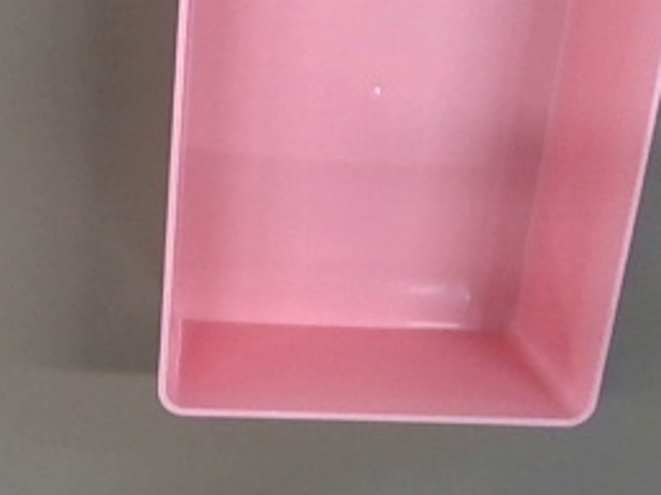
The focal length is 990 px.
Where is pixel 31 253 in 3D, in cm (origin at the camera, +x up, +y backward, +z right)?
(-0.4, -58.5, -18.2)

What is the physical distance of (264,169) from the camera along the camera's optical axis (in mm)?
592

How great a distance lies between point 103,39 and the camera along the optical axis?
548 millimetres

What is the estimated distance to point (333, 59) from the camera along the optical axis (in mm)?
577

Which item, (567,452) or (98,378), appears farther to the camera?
(567,452)

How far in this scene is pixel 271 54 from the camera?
1.866 ft

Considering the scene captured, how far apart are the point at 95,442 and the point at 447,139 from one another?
0.296 m

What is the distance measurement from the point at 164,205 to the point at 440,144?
6.66 inches

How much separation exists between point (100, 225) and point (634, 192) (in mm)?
297

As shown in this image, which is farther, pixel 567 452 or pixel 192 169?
pixel 567 452

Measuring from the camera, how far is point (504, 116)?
60.8cm

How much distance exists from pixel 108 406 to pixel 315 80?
24.7 cm

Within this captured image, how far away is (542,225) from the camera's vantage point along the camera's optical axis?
0.624m

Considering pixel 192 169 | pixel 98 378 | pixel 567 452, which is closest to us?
pixel 192 169

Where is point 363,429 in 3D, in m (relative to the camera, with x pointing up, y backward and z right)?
(-0.120, -0.668, 0.019)

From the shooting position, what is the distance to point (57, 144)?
0.565 m

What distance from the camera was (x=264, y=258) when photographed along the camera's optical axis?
2.009 feet

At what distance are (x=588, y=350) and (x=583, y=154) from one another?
10.9 centimetres

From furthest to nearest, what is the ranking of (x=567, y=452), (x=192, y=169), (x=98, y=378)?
(x=567, y=452)
(x=98, y=378)
(x=192, y=169)

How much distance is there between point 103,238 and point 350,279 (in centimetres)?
15.6

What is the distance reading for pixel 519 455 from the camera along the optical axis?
69.5 cm

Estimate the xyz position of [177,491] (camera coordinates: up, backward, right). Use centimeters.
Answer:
(-16.3, -66.1, -10.4)
